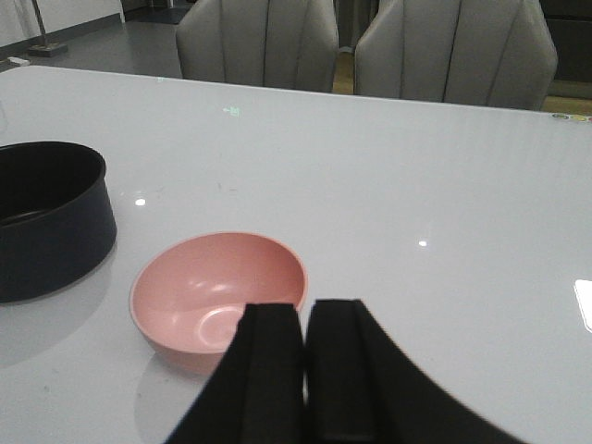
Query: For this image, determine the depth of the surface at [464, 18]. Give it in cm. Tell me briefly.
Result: Its depth is about 110.1cm.
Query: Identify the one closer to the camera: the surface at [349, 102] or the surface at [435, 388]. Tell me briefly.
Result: Looks like the surface at [435, 388].
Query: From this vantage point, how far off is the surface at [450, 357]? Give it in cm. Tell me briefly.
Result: I'd estimate 36.0cm.
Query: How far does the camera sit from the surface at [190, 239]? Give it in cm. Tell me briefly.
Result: I'd say 38.8cm.
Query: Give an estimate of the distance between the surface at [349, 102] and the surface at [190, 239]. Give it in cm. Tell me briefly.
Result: About 53.2cm, straight-line.
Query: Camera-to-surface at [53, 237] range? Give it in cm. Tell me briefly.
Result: Roughly 39.1cm from the viewpoint.
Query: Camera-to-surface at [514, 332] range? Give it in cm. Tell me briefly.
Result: Roughly 38.1cm from the viewpoint.
